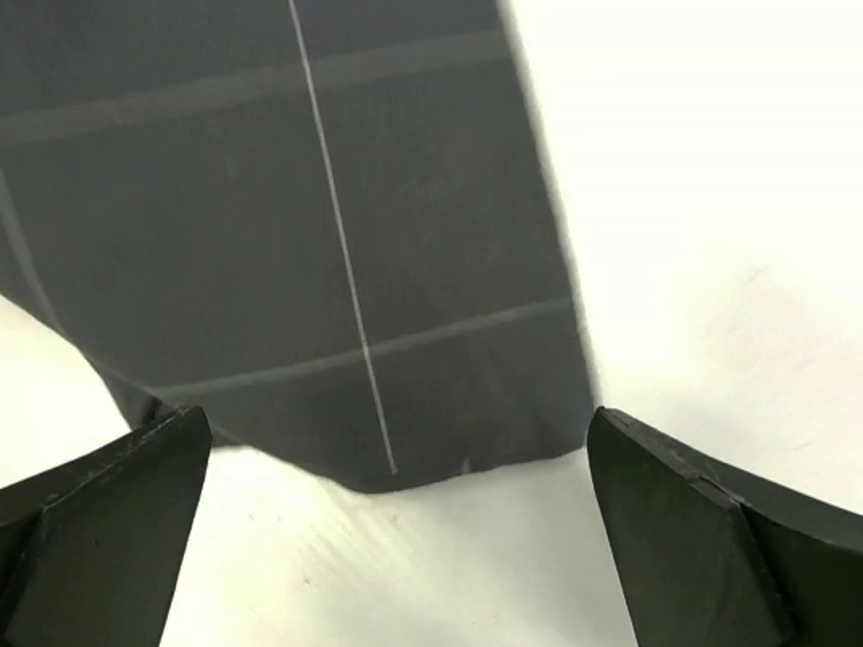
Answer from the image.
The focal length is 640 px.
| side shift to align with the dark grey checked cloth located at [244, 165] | 5.9 centimetres left. |
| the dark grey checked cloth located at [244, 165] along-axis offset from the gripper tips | 12.6 centimetres. |
